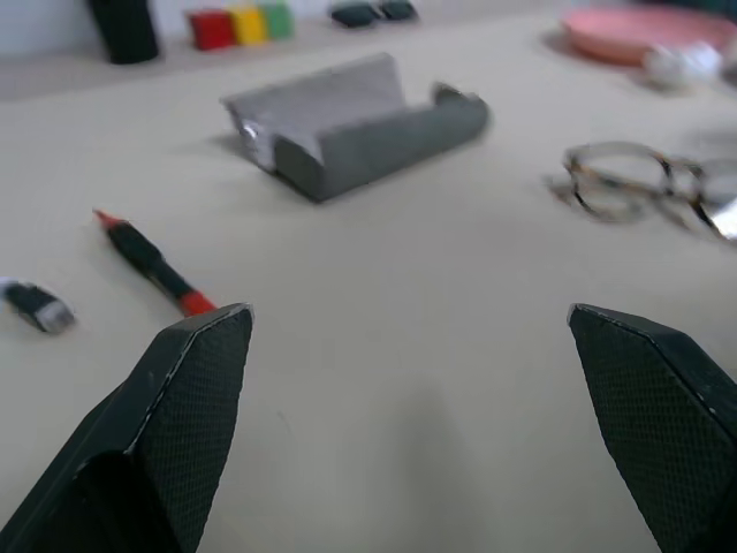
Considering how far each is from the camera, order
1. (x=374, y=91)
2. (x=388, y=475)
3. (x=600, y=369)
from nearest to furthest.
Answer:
(x=600, y=369), (x=388, y=475), (x=374, y=91)

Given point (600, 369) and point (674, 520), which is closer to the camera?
point (674, 520)

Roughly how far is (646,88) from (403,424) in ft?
1.405

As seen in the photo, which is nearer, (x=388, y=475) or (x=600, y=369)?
(x=600, y=369)

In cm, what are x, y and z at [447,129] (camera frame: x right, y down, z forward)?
(5.6, -10.7, 32.3)

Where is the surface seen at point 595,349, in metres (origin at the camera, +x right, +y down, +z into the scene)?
(0.045, 0.014, 0.090)

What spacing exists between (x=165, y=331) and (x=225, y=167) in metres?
0.253

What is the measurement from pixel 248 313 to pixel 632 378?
0.076 m

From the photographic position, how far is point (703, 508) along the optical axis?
0.061m

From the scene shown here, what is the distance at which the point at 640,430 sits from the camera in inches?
2.94

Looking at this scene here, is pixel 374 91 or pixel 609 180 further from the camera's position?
pixel 374 91

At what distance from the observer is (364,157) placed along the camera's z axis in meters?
0.285

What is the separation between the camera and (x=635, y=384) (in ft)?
0.250

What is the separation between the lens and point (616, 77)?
44.3 cm

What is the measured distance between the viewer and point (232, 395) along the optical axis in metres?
0.087

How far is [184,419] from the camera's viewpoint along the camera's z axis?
67mm

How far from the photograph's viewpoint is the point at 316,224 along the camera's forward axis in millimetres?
254

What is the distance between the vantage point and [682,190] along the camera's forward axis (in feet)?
0.901

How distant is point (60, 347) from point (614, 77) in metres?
0.505

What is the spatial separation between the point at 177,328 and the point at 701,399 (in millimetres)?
79

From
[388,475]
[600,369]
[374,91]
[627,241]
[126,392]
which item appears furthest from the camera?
[374,91]

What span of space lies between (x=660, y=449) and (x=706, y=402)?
1.3 cm

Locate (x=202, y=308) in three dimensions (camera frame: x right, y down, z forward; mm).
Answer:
(-72, 12, 196)
